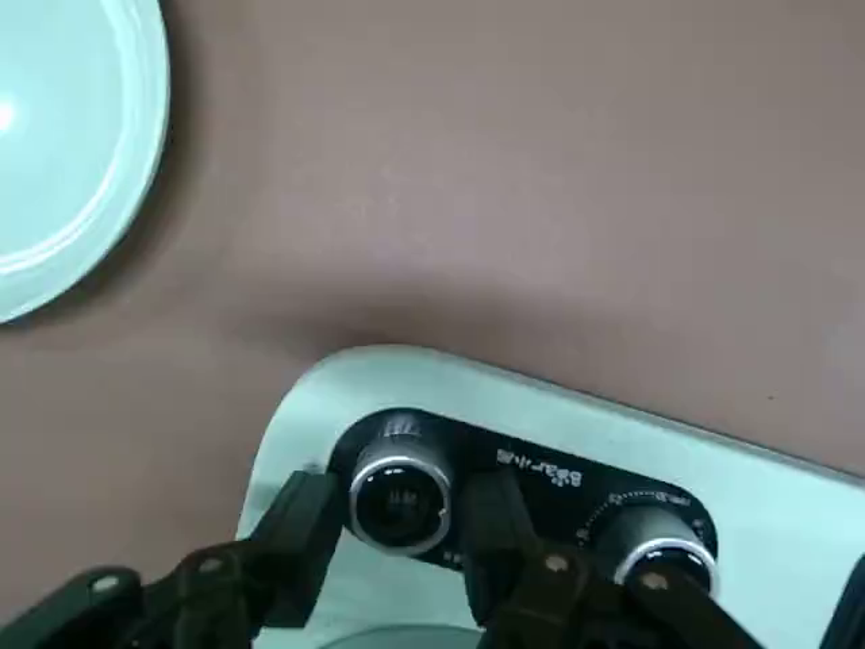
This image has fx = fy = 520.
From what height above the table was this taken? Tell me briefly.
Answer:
The camera is at 23 cm.
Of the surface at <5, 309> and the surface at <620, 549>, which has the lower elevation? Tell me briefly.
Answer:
The surface at <5, 309> is lower.
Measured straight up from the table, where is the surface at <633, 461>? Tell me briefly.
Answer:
It's 6 cm up.
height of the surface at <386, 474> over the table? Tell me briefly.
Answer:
Its height is 8 cm.
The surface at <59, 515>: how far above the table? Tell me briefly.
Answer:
Its height is 0 cm.
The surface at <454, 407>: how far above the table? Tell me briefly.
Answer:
Its height is 6 cm.
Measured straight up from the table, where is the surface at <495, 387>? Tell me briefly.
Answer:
It's 5 cm up.
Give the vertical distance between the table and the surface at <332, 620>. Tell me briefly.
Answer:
It's 6 cm up.
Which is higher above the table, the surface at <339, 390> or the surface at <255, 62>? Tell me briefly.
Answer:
The surface at <339, 390> is higher.
